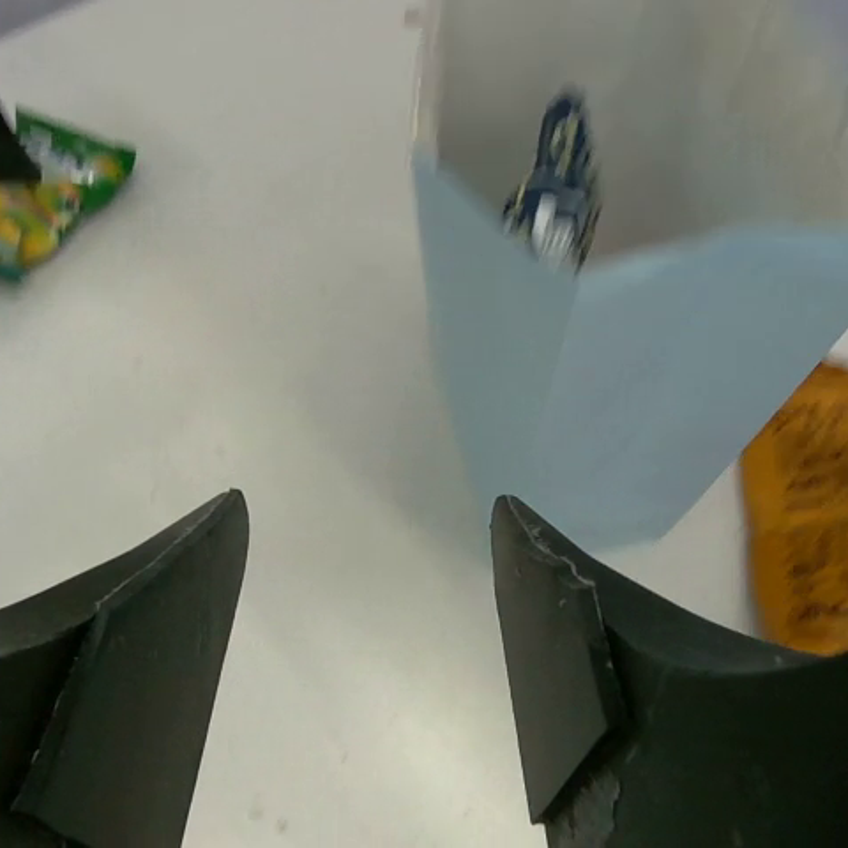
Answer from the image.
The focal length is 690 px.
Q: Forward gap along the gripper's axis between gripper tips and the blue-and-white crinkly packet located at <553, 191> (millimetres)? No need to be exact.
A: 196 mm
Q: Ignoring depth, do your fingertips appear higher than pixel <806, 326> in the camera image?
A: no
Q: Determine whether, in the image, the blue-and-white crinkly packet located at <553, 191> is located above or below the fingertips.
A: above
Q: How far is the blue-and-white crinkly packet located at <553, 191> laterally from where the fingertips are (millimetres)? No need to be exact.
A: 74 mm to the right
